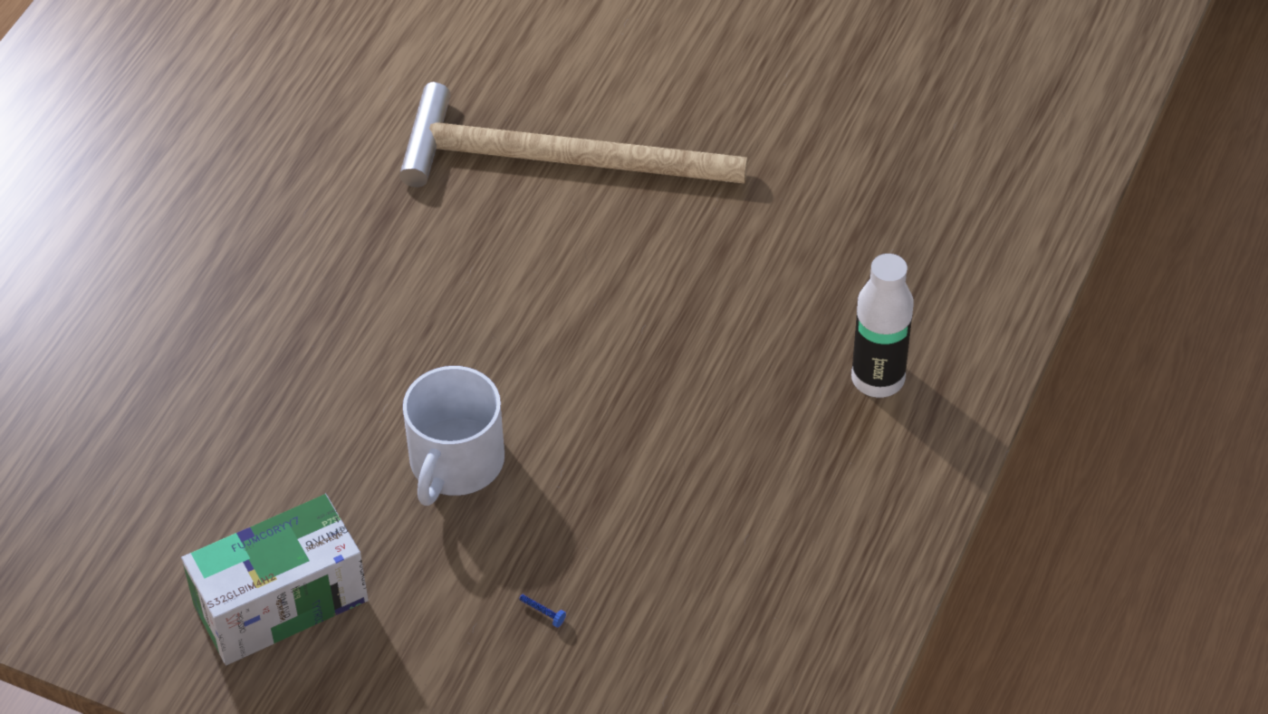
How far is point <238, 76> located from the mug at <453, 432> (m)?
=> Approximately 0.49m.
What's the distance between the bolt at <545, 611> and the bottle at <882, 329> (m)?
=> Approximately 0.37m.
Tell me the distance from the viewpoint to the hammer at <549, 148>. Measure in m.
=> Approximately 2.55m.
Any idea how far point <554, 448> is from the hammer at <549, 148> (m)?
=> Approximately 0.33m.
